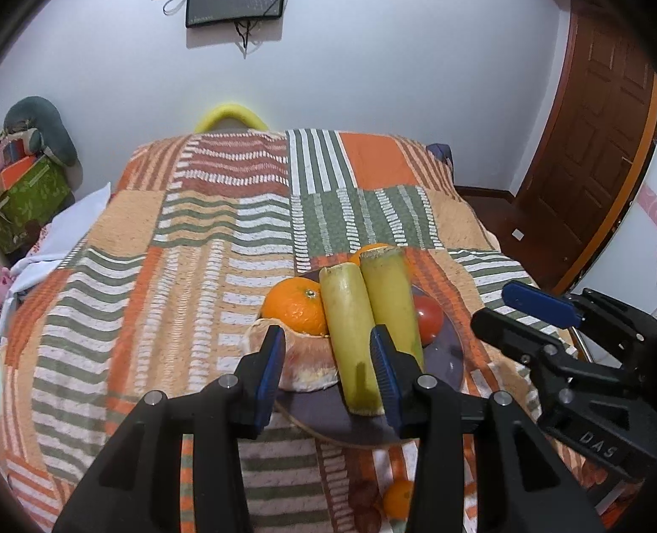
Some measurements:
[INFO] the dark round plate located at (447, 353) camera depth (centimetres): 22.1
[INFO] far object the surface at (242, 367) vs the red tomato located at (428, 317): red tomato located at (428, 317)
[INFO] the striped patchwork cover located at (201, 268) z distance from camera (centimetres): 25.9
